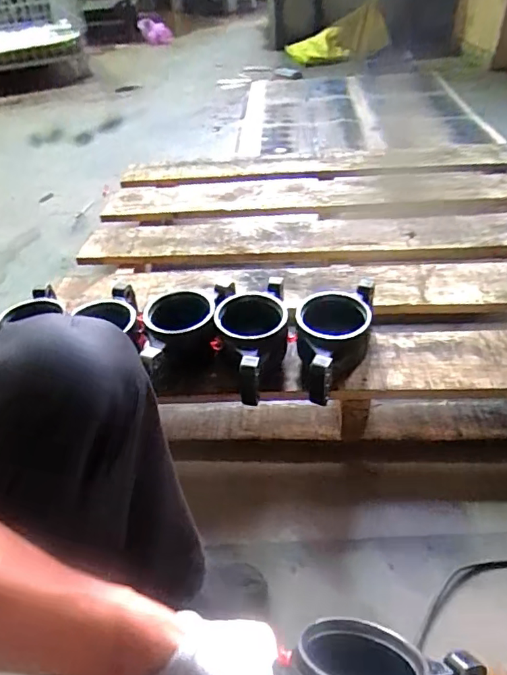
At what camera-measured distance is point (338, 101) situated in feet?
8.724

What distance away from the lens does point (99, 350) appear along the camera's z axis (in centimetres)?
38.8

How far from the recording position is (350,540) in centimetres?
74.1

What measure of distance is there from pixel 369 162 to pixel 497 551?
46.20 inches

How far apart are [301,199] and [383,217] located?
25.4 cm

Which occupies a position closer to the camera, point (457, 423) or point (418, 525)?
point (418, 525)

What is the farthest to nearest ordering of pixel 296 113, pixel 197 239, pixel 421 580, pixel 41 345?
pixel 296 113 → pixel 197 239 → pixel 421 580 → pixel 41 345

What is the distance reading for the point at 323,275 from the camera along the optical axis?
3.509ft

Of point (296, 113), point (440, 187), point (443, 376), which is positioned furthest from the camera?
point (296, 113)

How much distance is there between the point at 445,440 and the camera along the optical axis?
33.48 inches

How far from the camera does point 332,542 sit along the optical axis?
2.430ft

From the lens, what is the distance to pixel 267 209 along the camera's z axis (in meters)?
1.392

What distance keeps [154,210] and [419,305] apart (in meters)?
0.729

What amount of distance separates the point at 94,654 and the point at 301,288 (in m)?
0.830

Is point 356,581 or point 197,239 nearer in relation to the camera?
point 356,581

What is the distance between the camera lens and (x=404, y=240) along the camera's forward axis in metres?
1.153

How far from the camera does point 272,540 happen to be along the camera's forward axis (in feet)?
2.458

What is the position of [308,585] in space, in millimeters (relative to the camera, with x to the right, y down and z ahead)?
(75, 340, 696)

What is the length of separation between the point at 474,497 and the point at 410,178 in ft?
3.233

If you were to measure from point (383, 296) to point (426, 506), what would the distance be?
1.330ft

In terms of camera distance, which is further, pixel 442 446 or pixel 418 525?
pixel 442 446

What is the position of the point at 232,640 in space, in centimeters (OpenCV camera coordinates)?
(-1.6, 23.0, 38.5)

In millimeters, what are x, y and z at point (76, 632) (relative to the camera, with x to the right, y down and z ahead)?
(-114, 190, 328)
